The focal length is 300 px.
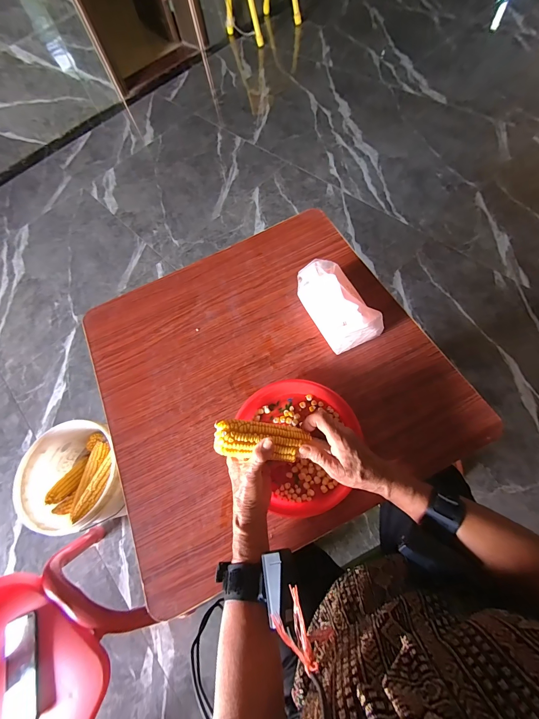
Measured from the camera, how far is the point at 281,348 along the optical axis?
0.568 metres

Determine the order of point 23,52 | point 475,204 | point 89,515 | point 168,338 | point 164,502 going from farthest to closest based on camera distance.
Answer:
point 23,52 > point 475,204 > point 89,515 > point 168,338 > point 164,502

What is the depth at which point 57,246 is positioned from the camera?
1.423 m

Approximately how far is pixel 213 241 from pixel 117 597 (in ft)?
4.304

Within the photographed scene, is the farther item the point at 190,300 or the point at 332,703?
the point at 190,300

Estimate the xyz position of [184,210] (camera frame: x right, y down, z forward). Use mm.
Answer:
(-420, -737, 1469)

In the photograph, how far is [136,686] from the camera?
0.717 m

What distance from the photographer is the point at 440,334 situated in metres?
1.079

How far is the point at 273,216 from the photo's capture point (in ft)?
4.631

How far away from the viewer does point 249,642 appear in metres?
0.315

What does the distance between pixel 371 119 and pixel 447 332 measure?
55.87 inches

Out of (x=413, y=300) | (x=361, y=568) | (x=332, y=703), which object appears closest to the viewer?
(x=332, y=703)

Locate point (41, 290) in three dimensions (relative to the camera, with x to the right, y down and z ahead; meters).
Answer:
(-1.007, -0.306, 1.308)

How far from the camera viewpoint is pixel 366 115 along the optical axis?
5.637 feet

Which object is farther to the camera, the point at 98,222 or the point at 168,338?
the point at 98,222

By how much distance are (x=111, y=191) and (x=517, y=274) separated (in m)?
1.977

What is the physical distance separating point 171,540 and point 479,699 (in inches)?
14.86

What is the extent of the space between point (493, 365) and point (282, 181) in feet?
4.139

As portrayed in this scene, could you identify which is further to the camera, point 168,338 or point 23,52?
point 23,52

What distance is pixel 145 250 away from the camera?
1.364 metres

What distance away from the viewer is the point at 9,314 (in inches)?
49.20

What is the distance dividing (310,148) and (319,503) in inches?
71.24

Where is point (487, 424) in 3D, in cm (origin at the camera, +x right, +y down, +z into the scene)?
(33.5, 10.0, 45.6)
